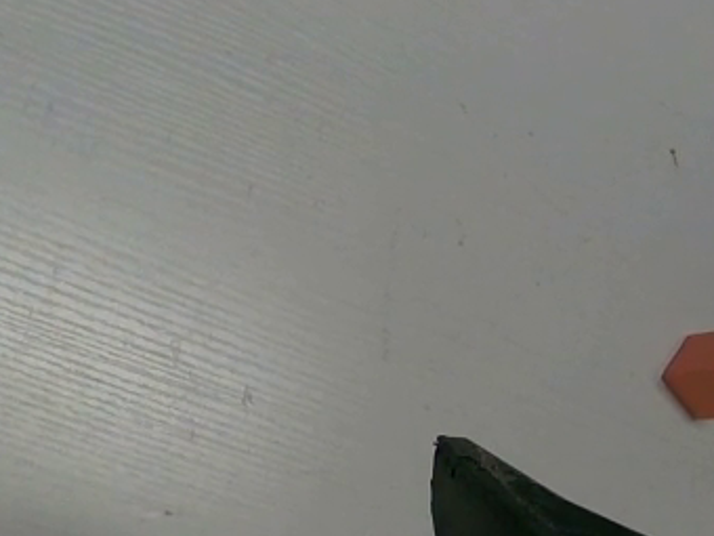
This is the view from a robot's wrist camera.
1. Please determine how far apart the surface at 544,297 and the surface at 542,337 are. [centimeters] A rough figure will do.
I'd say 2 cm.
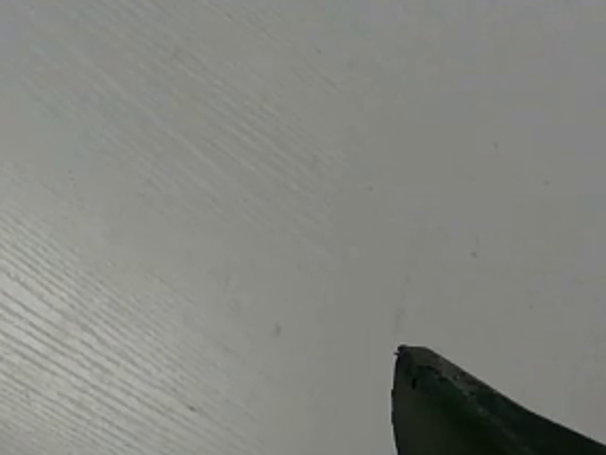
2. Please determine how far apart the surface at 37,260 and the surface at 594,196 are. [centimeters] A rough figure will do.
I'd say 31 cm.
